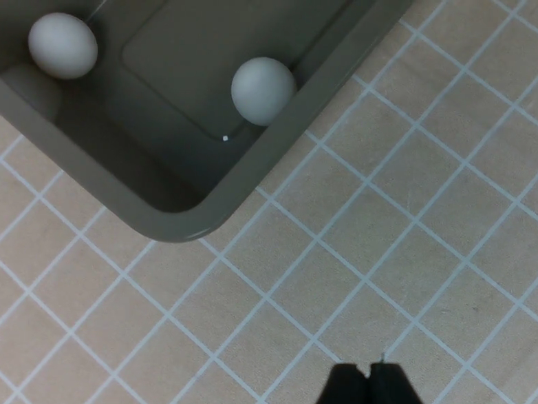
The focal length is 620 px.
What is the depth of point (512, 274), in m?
0.370
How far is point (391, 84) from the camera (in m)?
0.398
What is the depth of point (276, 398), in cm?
37.0
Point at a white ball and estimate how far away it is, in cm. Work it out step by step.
Position in the image: (61, 35)
Opposite edges: (40, 68), (85, 24)
Span in pixels = √((85 - 40)² + (68 - 24)²) = 63 px
True span ≈ 3.9 cm
Depth = focal length · true span / span in pixels = 620 · 3.9 / 63 = 38.4 cm
